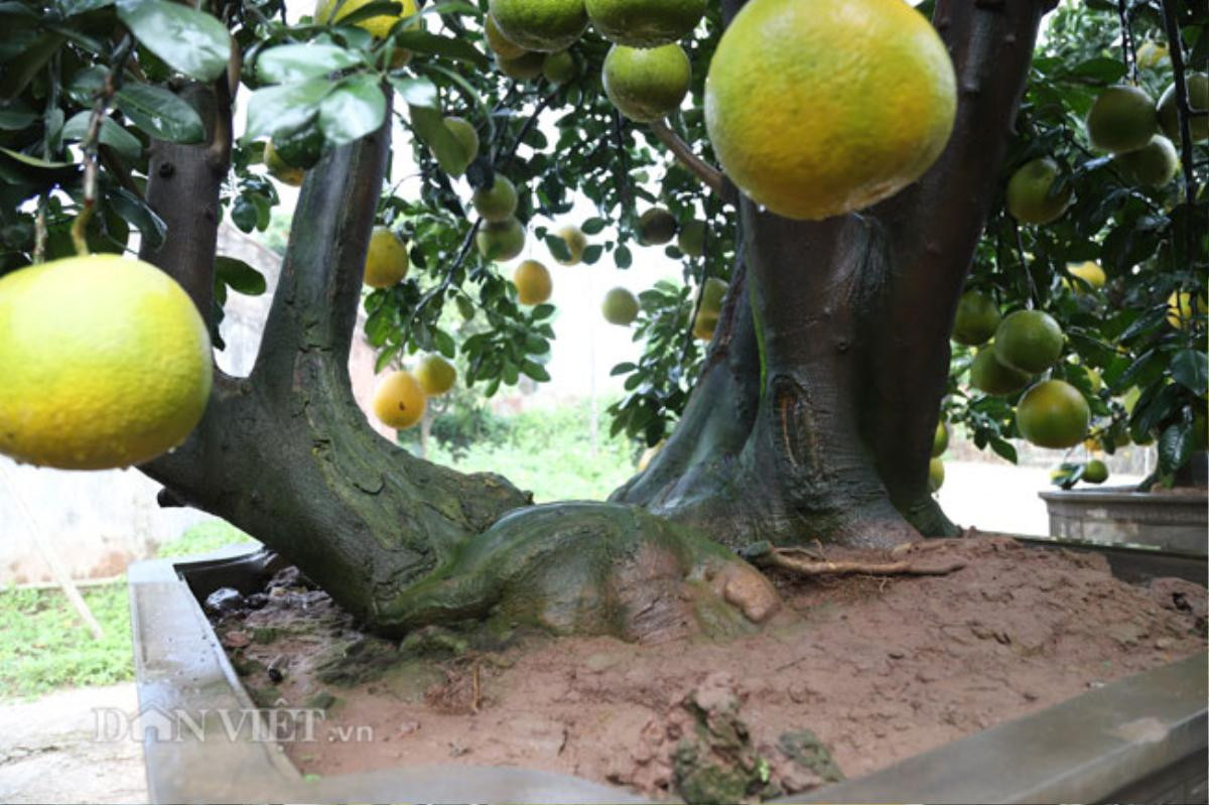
The straight-line distance between the exposed tree root at (x=828, y=567) and the green leaf at (x=303, y=61) is 90.8 centimeters.
The distance from the camera to the green leaf at (x=303, y=61) is 103.0 centimeters.
The distance from the camera to the surface at (x=749, y=599) comes out to 150.7 centimeters.
The z-distance from the camera to the exposed tree root at (x=828, y=567) is 160.5 centimeters.
From the viewpoint, the surface at (x=25, y=178) is farther than the surface at (x=367, y=115) by approximately 18.3 centimeters.
